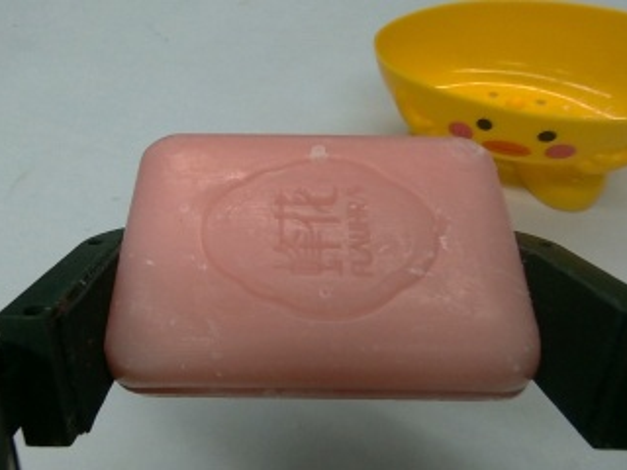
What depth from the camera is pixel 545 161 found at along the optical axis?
16.9 centimetres

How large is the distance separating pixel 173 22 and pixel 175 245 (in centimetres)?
31.0

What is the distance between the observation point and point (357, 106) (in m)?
0.248

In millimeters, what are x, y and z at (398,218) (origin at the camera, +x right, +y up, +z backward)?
(16, 3, -81)

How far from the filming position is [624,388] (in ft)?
0.234

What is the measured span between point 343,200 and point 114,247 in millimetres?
47

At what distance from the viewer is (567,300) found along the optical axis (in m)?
0.079

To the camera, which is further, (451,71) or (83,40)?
(83,40)

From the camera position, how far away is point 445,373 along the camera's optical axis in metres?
0.072

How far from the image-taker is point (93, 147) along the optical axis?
24.9 cm

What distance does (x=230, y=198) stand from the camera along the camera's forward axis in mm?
81

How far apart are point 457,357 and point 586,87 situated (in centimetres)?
17.6

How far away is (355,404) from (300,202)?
4.05 inches

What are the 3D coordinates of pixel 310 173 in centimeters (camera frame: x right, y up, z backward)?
(-0.1, 1.2, -8.5)

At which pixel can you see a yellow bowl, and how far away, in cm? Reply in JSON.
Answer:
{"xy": [547, 93], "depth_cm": 20.1}

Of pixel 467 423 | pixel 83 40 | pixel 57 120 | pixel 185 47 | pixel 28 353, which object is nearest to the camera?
pixel 28 353

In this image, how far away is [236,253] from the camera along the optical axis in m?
0.076

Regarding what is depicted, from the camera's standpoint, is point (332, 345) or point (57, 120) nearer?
point (332, 345)
